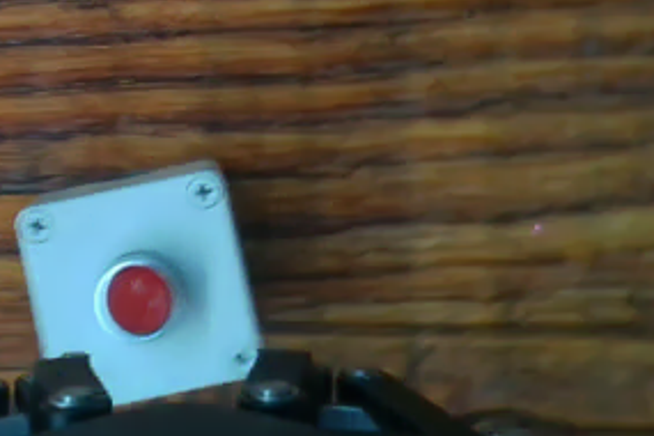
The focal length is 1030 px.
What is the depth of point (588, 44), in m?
0.424
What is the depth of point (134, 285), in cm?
33.6
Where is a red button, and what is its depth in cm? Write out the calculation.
Pixel: (136, 297)
Edges: (109, 285), (168, 314)
Apparent size = √((168 − 109)² + (314 − 285)²) = 66 px
Actual size ≈ 2.2 cm
Depth = focal length × actual size / apparent size = 1030 × 2.2 / 66 = 34.3 cm
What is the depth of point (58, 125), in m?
0.429
